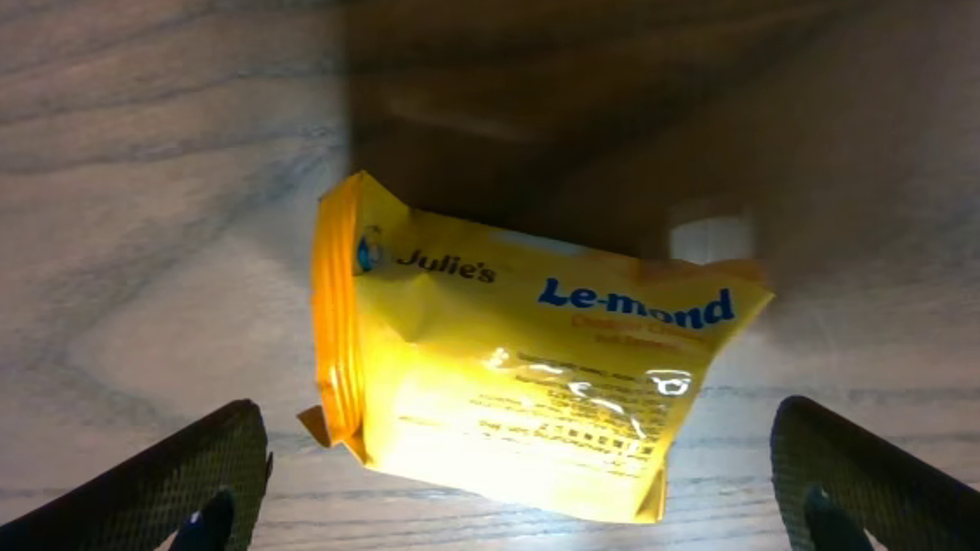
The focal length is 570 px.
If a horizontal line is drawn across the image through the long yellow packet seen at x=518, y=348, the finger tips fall below it.
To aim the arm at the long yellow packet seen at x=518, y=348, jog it 0 cm right and 2 cm up.
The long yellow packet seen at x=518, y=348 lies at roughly 8 cm from the camera.
